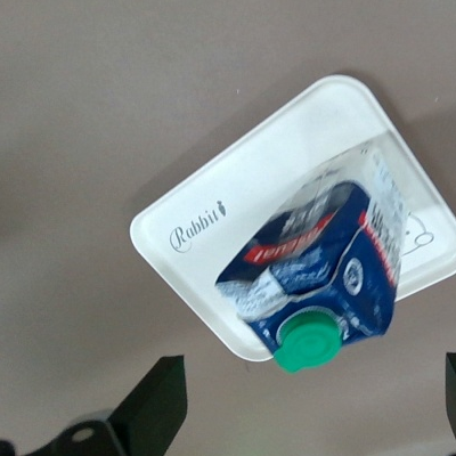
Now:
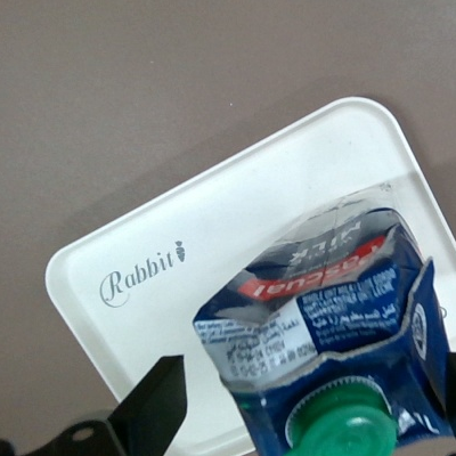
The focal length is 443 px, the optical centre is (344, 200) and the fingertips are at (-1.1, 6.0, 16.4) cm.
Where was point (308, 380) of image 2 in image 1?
[282, 312]
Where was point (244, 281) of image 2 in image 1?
[251, 248]
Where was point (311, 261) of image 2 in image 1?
[294, 229]
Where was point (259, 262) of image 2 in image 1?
[264, 229]
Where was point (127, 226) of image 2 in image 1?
[179, 194]
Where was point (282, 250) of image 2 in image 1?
[280, 217]
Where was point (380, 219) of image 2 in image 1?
[338, 195]
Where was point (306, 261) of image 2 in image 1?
[291, 229]
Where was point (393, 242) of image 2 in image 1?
[330, 224]
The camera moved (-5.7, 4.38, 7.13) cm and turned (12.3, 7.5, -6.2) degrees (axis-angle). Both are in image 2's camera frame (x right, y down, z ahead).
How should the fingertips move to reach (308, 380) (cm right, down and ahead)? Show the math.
In image 1: (282, 312)
Lens distortion: small
With the camera's turn undone = (282, 312) rotated by (-12.3, -7.5, 6.2) degrees = (195, 414)
Shift in x = 195 - 308 = -113 px
Pixels from centre = 195 - 344 = -149 px
Depth = (focal length * move right - pixels from centre * move ahead) / shift = (443 * (-5.7) - (-149) * 7.13) / (-113) = (-2525.1 - (-1062.37)) / (-113) = -1462.73 / (-113) = 12.9 cm
Right of the camera = (x - centre x) * depth / focal length = (308 - 344) * 12.9 / 443 = -1.0 cm
Down from the camera = (y - centre y) * depth / focal length = (380 - 200) * 12.9 / 443 = 5.2 cm
From the fingertips = (right, down, depth) - fingertips = (-1.0, 5.2, 12.9) - (-1.1, 6.0, 16.4) = (0.1, -0.8, -3.5) cm
Between the fingers? maybe
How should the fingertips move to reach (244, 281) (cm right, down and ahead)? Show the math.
In image 1: (251, 248)
Lens distortion: small
With the camera's turn undone = (251, 248) rotated by (-12.3, -7.5, 6.2) degrees = (172, 337)
Shift in x = 172 - 244 = -72 px
Pixels from centre = 172 - 344 = -172 px
Depth = (focal length * move right - pixels from centre * move ahead) / shift = (443 * (-5.7) - (-172) * 7.13) / (-72) = (-2525.1 - (-1226.36)) / (-72) = -1298.74 / (-72) = 18.0 cm
Right of the camera = (x - centre x) * depth / focal length = (244 - 344) * 18.0 / 443 = -4.1 cm
Down from the camera = (y - centre y) * depth / focal length = (281 - 200) * 18.0 / 443 = 3.3 cm
From the fingertips = (right, down, depth) - fingertips = (-4.1, 3.3, 18.0) - (-1.1, 6.0, 16.4) = (-3.0, -2.7, 1.6) cm
Between the fingers? no
